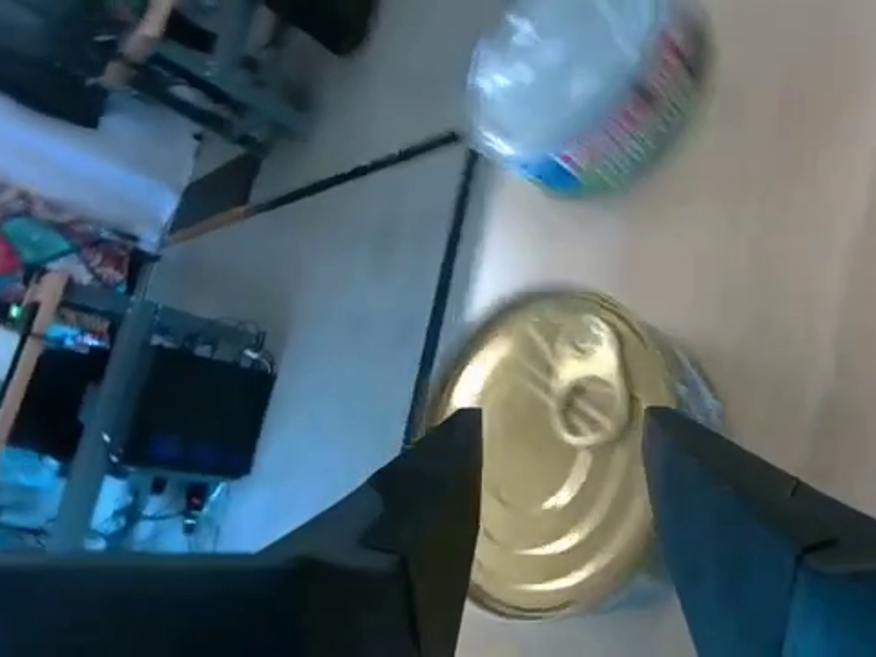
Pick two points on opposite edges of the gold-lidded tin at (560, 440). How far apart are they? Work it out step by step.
Real span ≈ 8.6 cm
Edges: (478, 604), (627, 309)
Span in pixels = √((627 − 478)² + (604 − 309)²) = 330 px
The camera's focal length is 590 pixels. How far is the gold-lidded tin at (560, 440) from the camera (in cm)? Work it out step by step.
Depth = focal length × real span ÷ span in pixels = 590 × 8.6 ÷ 330 = 15.4 cm
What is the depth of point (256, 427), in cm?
259.1
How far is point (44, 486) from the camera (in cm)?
231.3
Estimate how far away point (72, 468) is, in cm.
231.5
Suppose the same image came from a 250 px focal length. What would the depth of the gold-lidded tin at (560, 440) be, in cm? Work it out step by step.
Depth = focal length × real span ÷ span in pixels = 250 × 8.6 ÷ 330 = 6.5 cm
